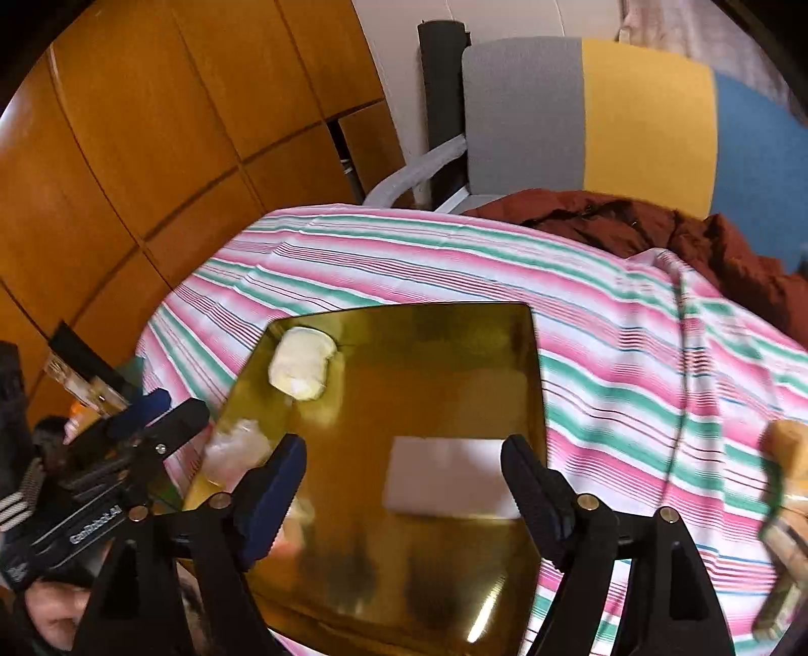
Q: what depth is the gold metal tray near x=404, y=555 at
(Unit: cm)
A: Depth: 19.1 cm.
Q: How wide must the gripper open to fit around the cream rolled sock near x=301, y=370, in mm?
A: Roughly 60 mm.
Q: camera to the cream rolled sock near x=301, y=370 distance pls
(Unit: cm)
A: It's about 28.8 cm away.
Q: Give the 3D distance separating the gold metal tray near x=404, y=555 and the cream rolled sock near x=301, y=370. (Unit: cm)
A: Roughly 19.0 cm in a straight line.
